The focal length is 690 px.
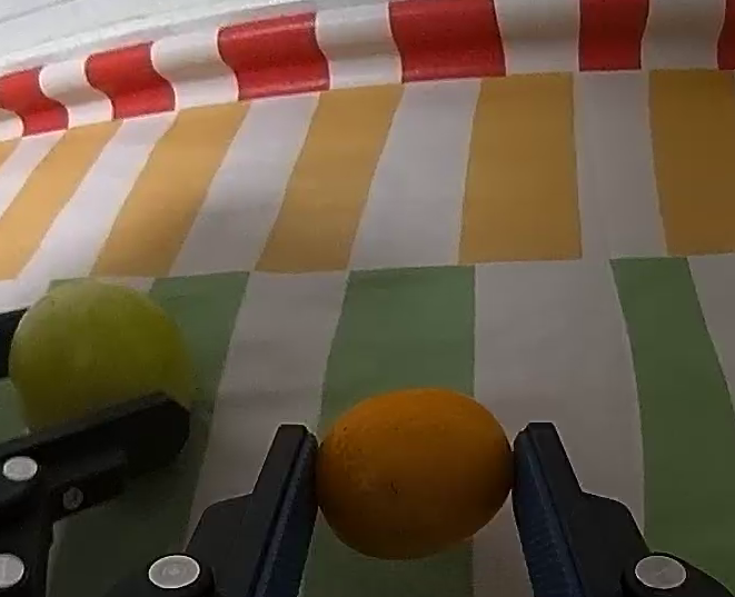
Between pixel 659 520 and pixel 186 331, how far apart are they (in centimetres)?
14.6

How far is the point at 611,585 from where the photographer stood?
0.072 metres

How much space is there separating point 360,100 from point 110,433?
0.185m

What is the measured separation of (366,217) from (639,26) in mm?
135

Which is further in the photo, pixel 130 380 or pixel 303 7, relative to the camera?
pixel 303 7

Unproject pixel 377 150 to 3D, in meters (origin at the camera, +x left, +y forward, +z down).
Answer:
(-0.004, 0.253, -0.055)

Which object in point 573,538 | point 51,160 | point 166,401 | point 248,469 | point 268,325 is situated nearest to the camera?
point 573,538

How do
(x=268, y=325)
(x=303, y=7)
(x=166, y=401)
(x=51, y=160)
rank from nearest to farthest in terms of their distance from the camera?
(x=166, y=401), (x=268, y=325), (x=303, y=7), (x=51, y=160)

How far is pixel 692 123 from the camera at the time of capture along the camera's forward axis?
228mm

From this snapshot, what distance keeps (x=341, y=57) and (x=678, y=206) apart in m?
0.151

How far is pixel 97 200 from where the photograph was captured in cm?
27.2

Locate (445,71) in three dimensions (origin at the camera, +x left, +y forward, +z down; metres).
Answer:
(-0.032, 0.274, -0.095)

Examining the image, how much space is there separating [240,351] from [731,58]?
224 millimetres

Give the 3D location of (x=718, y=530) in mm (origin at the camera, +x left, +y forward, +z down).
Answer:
(-77, 132, 53)

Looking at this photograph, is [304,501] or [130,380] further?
[130,380]

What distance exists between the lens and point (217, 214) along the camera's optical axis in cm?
24.7

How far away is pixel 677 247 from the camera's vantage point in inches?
7.48

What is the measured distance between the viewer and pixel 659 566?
72mm

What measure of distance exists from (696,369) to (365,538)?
0.100 m

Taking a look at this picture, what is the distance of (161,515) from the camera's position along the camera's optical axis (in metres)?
0.166

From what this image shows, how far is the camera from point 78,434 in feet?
0.437

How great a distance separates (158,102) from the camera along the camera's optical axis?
30.7cm

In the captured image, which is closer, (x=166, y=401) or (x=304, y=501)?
(x=304, y=501)
